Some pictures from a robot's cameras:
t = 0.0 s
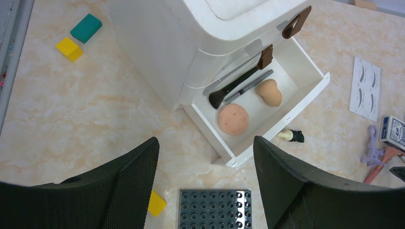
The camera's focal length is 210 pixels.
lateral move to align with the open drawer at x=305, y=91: 7.4 inches to the right
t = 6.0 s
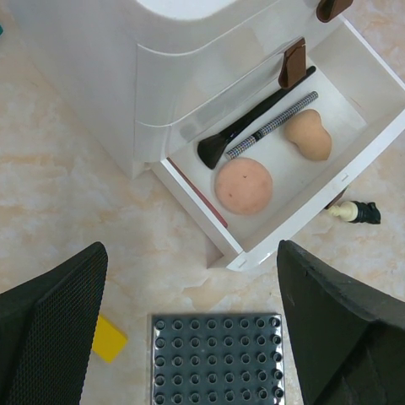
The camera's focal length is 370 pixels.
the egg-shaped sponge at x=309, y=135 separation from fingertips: 10.4 inches
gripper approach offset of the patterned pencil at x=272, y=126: 9.2 inches
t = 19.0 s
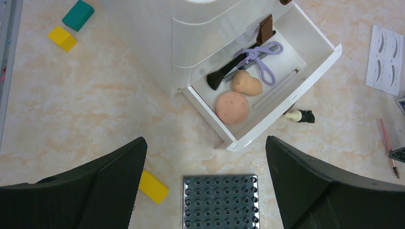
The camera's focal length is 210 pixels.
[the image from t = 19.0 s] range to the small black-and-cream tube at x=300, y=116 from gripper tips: 11.0 inches
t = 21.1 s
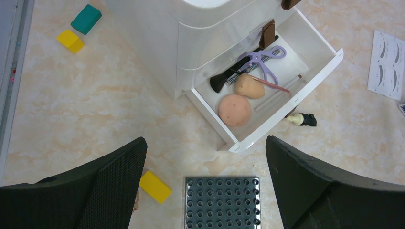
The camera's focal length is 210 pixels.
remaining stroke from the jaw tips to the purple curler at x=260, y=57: 9.5 inches
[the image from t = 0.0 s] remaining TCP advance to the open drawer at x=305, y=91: 8.0 inches
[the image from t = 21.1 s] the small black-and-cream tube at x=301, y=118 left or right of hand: Right
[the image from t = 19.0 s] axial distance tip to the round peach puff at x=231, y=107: 6.0 inches
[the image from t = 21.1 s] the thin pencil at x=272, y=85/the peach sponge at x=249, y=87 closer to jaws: The peach sponge
